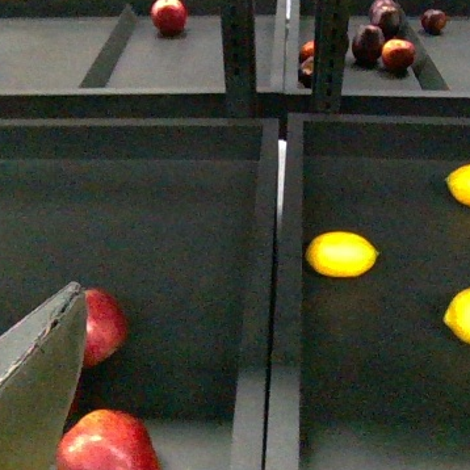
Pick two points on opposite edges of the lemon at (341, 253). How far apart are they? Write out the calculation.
Physical size ~ 5.9 cm
Edges: (341, 231), (341, 277)
Size in the image = 277 - 231 = 46 px
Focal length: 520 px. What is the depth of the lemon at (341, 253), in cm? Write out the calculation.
Distance = focal length * physical size / size in the image = 520 * 5.9 / 46 = 66.7 cm
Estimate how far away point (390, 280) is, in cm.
66.3
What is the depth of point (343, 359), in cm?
56.3
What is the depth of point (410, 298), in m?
0.64
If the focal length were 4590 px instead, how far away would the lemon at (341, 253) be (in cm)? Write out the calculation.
Distance = focal length * physical size / size in the image = 4590 * 5.9 / 46 = 588.7 cm
